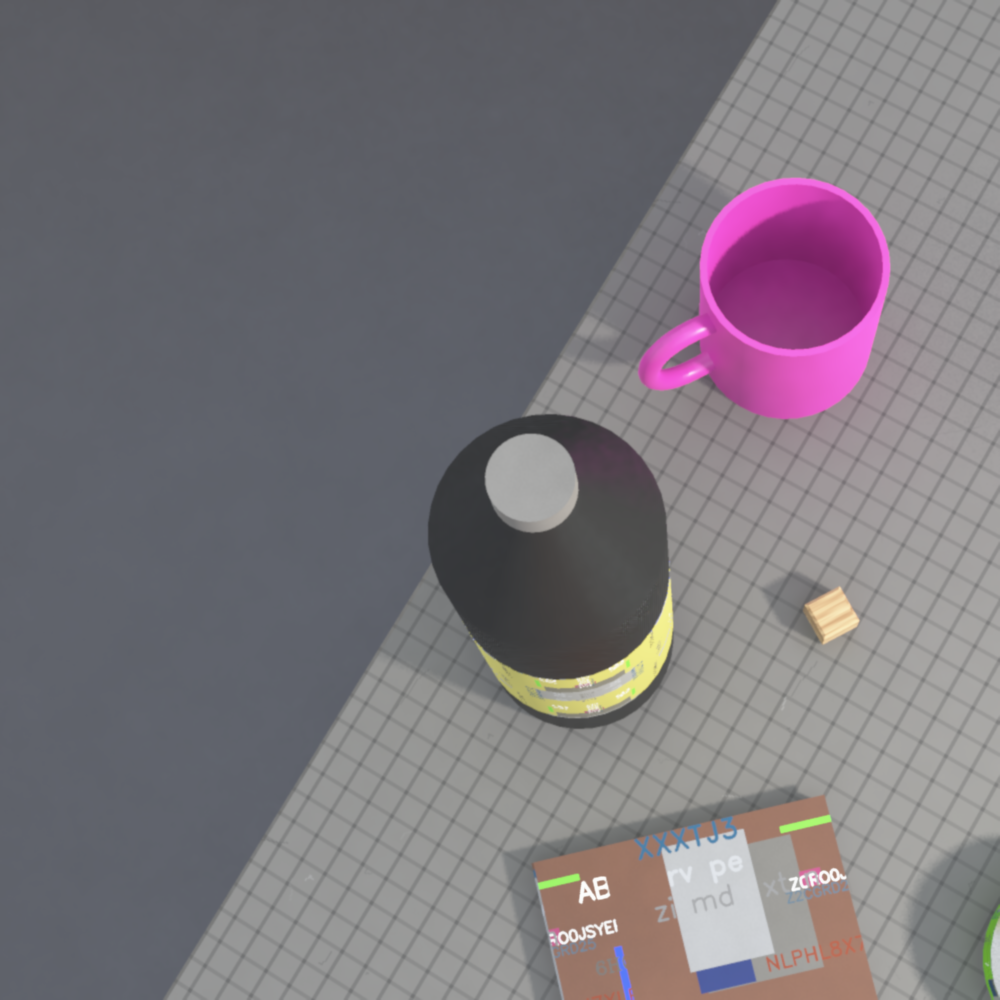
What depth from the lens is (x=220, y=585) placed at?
1.894 m

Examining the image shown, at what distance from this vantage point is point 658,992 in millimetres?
943

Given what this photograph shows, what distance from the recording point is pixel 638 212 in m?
1.941

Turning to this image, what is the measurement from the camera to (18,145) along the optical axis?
2013 mm

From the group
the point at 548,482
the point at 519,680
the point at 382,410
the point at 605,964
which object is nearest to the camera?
the point at 548,482

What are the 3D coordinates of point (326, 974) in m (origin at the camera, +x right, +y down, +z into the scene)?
(-0.080, 0.219, 0.969)

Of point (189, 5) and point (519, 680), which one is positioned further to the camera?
point (189, 5)

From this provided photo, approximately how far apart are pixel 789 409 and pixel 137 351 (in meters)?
1.074

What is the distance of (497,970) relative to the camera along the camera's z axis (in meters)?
0.963

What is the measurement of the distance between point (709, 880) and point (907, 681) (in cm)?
13.1

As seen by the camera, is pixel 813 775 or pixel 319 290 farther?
pixel 319 290

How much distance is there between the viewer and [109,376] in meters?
1.950

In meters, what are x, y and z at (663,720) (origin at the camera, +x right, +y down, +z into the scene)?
(0.076, 0.103, 0.983)

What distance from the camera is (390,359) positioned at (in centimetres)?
192.9

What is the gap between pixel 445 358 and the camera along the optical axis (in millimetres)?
1925

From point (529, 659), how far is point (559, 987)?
225 mm

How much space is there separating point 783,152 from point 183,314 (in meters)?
1.014
